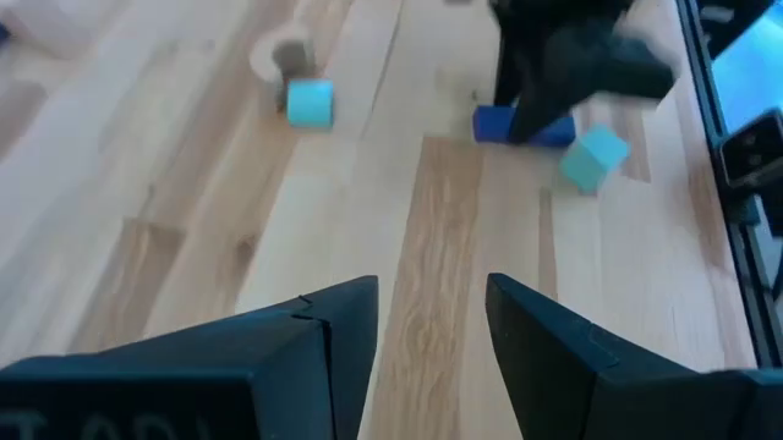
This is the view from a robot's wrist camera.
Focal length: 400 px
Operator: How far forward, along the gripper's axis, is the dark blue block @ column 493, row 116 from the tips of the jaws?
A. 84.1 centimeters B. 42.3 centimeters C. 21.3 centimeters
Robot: C
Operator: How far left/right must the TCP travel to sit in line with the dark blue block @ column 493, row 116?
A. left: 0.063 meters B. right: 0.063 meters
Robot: B
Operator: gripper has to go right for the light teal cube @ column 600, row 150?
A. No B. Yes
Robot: B
